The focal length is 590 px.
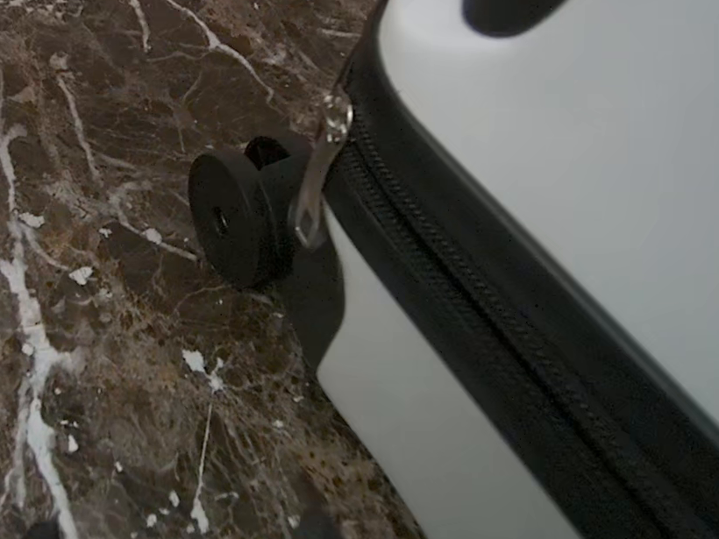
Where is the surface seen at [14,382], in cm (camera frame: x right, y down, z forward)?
(-13.3, 4.3, 20.7)

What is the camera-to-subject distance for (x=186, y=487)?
8.34 inches

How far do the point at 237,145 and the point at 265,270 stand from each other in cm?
10.2

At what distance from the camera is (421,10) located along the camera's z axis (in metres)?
0.141

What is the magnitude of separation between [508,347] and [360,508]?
0.109 m

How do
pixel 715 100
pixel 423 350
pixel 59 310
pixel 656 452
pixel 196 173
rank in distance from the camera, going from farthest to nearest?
pixel 196 173, pixel 59 310, pixel 423 350, pixel 656 452, pixel 715 100

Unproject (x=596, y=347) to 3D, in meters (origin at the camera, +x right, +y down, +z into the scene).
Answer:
(0.042, 0.013, 0.134)

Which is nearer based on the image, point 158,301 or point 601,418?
point 601,418

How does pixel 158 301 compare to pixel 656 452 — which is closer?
pixel 656 452

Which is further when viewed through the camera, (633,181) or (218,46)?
(218,46)

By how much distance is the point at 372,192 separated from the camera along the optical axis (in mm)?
162

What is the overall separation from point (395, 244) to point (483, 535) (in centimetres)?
7.6

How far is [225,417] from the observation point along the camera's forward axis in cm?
23.2

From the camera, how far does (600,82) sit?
11.9 cm

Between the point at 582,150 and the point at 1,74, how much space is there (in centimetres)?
30.4

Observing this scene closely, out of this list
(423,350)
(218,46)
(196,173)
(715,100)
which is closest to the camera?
(715,100)

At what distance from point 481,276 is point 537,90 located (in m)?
0.039

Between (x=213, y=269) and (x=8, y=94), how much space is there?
0.157 metres

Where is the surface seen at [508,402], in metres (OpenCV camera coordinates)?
(0.030, 0.027, 0.153)

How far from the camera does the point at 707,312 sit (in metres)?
0.121

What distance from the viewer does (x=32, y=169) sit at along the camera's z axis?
26.3 cm

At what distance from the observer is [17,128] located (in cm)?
27.4

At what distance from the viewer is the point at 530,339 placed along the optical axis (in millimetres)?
142
